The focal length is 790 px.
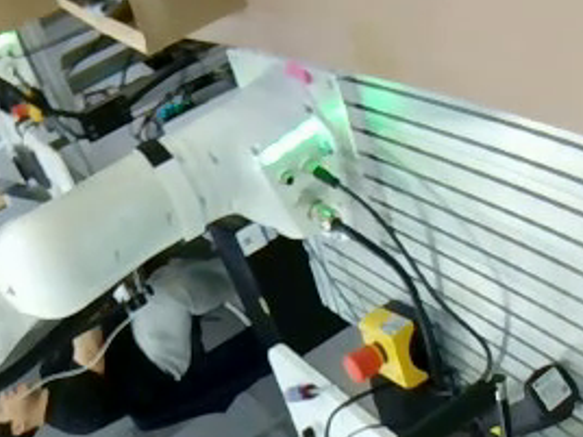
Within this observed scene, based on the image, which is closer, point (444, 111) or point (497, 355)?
point (444, 111)

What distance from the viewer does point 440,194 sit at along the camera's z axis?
77.0cm

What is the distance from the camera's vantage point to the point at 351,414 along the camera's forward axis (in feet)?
3.24

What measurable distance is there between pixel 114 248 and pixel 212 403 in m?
2.55

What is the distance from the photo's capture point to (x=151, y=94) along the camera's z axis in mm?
2655

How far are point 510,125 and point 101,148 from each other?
2220 mm

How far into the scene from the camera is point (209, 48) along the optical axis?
2.74m

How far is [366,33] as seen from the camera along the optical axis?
1.553ft

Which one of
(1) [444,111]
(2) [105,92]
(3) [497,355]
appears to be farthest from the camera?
(2) [105,92]

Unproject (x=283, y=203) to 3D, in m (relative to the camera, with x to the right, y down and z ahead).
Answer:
(-0.008, -0.017, 0.879)

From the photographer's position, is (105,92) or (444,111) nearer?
(444,111)

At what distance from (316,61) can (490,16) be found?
194mm

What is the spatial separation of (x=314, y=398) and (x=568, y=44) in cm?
81.5

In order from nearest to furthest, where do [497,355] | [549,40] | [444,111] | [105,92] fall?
[549,40], [444,111], [497,355], [105,92]

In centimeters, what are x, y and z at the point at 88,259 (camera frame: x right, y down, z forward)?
(-20.1, 3.9, 76.6)

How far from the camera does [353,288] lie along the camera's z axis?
3.472ft

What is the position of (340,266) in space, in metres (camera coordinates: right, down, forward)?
(0.066, 0.063, 1.059)

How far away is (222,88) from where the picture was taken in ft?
9.17

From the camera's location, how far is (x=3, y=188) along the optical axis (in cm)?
319.6

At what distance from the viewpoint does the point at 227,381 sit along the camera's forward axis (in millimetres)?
3201

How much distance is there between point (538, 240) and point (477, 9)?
1.101 ft

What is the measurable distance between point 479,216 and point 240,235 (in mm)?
1693
